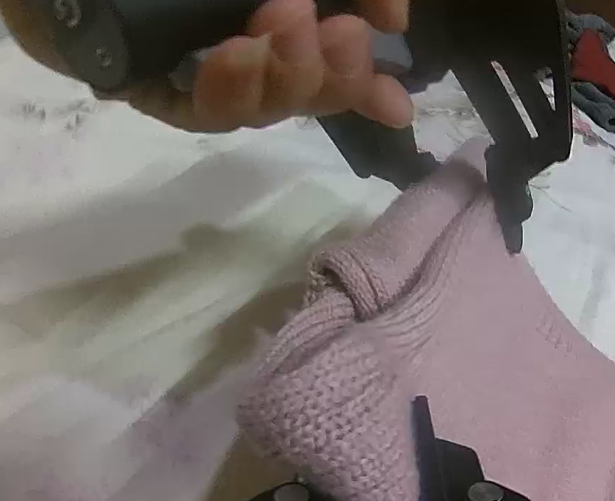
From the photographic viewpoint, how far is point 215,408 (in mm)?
191

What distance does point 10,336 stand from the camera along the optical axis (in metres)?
0.19

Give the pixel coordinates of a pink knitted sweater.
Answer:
(586, 424)

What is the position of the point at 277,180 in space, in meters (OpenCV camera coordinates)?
(-0.024, -0.056, 0.346)

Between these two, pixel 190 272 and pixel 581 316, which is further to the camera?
pixel 581 316

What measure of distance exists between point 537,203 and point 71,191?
445 mm

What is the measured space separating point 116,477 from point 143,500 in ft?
0.05

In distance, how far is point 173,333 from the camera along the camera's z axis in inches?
8.55

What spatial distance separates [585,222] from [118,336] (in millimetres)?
466

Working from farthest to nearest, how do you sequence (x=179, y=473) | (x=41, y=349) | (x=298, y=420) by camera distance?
(x=41, y=349) > (x=179, y=473) > (x=298, y=420)

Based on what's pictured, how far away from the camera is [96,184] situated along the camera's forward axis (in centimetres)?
29.7

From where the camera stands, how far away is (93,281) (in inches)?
9.03

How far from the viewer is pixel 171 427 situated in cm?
17.8

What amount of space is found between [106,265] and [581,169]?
0.60m

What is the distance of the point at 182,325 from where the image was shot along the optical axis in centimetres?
22.2

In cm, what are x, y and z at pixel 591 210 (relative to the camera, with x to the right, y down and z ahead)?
(33.7, -5.7, 44.7)

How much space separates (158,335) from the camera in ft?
0.70

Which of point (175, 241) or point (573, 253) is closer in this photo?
point (175, 241)
